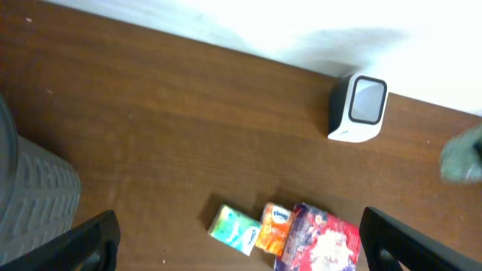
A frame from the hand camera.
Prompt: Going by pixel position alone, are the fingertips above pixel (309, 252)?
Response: Yes.

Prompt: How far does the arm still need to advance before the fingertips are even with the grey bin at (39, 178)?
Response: 11.1 cm from the fingertips.

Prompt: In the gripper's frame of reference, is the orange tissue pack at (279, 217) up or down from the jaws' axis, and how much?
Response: The gripper's vertical error to the orange tissue pack at (279, 217), expressed in its own frame, is 24.2 cm down.

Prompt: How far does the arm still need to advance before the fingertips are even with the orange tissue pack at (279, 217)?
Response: 24.7 cm from the fingertips.

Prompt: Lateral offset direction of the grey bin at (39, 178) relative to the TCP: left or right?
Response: It's left for the grey bin at (39, 178).

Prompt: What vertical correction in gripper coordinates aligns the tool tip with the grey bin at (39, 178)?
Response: The up/down offset of the grey bin at (39, 178) from the tool axis, in the tool frame, is 6.0 cm down.

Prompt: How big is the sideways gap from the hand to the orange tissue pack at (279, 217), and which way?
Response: 6.5 cm right to line up with the orange tissue pack at (279, 217).

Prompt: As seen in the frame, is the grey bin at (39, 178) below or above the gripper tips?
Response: In the frame, the grey bin at (39, 178) is above the gripper tips.

